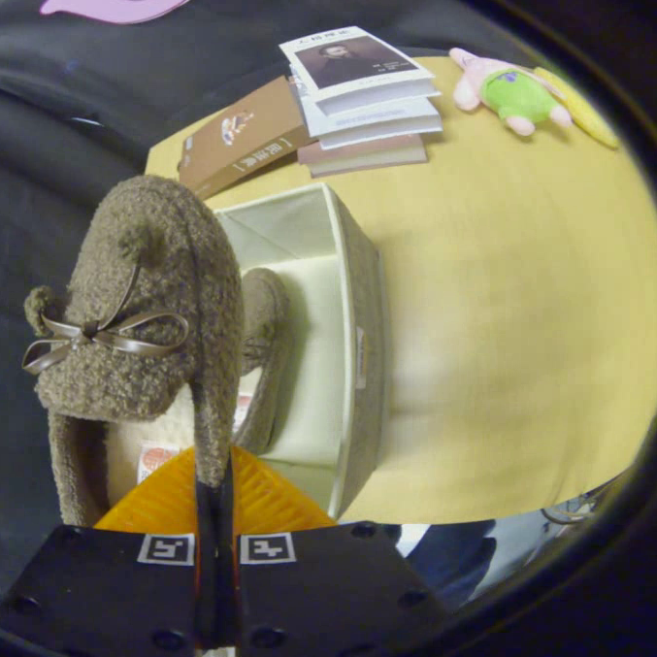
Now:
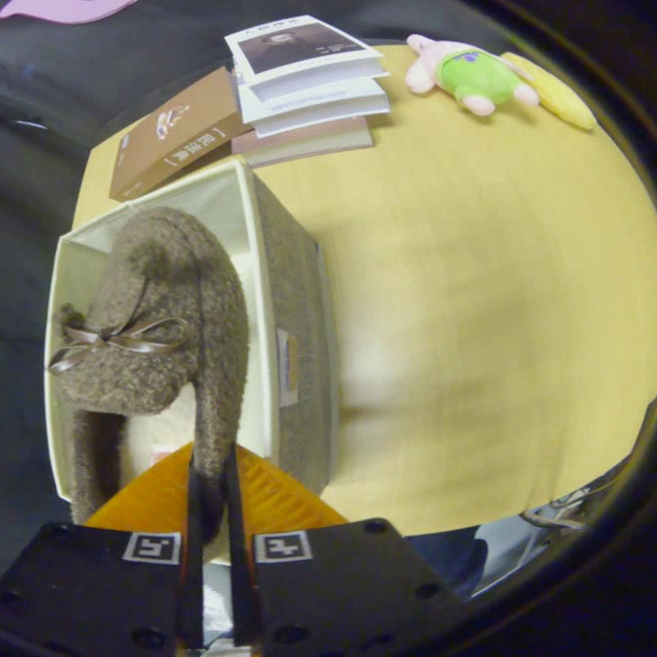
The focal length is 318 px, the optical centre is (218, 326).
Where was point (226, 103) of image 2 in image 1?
[291, 115]
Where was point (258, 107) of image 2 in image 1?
[323, 121]
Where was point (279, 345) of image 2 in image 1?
[357, 340]
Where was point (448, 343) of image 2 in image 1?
[487, 348]
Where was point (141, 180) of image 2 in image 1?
[209, 183]
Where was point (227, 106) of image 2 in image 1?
[293, 118]
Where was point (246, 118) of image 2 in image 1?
[312, 132]
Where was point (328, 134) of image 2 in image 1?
[386, 149]
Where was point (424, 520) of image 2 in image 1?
[452, 512]
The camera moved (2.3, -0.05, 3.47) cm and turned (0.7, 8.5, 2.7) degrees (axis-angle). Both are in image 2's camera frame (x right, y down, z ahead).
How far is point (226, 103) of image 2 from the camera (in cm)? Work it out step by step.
Match in image 1: (291, 115)
Lens distortion: too large to triangulate
Depth by eye ≈ 31.6 cm
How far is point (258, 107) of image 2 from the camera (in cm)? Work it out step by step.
Match in image 1: (323, 121)
Lens distortion: too large to triangulate
Depth by eye ≈ 29.1 cm
